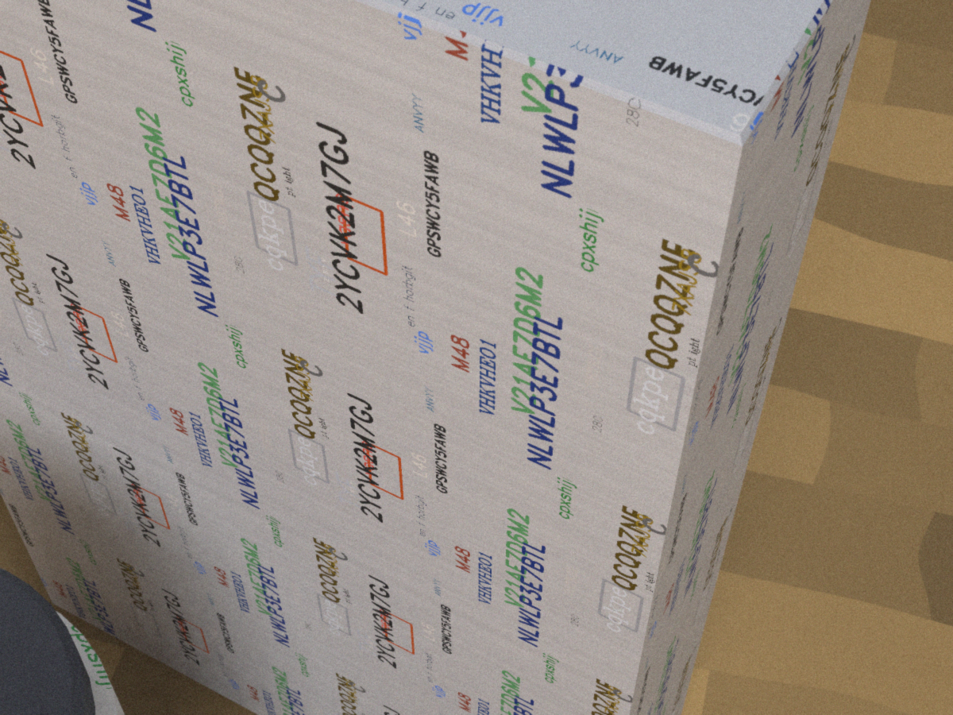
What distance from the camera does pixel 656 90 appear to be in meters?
0.186

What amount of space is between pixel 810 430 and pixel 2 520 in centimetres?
25.7

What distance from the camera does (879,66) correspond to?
1.962ft

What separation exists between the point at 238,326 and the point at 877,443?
0.919 ft

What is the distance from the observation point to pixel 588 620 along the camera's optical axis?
29.1cm

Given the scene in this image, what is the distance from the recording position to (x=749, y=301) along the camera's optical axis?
23.5 centimetres

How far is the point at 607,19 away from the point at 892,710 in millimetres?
303

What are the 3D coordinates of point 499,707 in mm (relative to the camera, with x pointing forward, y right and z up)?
(345, 5, -78)

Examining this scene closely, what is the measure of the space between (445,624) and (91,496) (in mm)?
103

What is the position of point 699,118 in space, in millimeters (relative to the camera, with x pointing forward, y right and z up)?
(183, 26, 28)

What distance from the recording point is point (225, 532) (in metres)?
0.350

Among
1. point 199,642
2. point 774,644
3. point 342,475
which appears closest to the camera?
point 342,475

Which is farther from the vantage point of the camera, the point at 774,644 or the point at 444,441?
the point at 774,644

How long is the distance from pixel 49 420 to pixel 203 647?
0.095 m

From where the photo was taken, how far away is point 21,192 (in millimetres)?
279

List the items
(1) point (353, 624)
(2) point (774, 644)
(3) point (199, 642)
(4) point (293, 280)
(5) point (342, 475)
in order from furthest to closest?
(2) point (774, 644), (3) point (199, 642), (1) point (353, 624), (5) point (342, 475), (4) point (293, 280)

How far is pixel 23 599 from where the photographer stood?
309mm

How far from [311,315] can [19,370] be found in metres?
0.110

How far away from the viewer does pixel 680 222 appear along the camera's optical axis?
0.196m

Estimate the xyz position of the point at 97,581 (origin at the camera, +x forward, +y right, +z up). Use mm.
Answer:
(422, -104, -61)

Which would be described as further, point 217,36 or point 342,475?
point 342,475

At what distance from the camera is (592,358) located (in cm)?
22.8

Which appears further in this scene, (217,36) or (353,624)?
(353,624)
